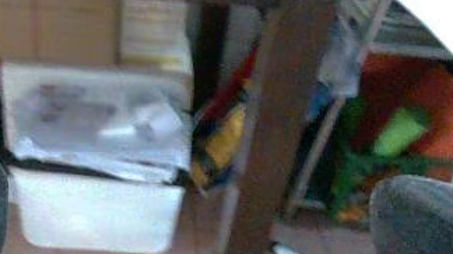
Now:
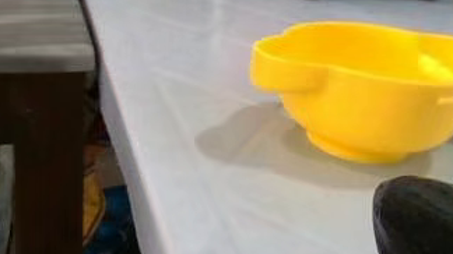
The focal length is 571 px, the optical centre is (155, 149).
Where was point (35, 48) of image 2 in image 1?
out of view
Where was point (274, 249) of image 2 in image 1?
out of view
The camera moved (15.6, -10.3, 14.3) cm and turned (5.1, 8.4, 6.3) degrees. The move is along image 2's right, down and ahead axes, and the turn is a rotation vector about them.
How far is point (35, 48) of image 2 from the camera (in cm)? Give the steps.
Same point in image 1: out of view, so can't triangulate
Depth by eye: about 43.9 cm
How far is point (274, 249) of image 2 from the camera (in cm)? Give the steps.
Same point in image 1: out of view, so can't triangulate
Depth by eye: about 23.7 cm
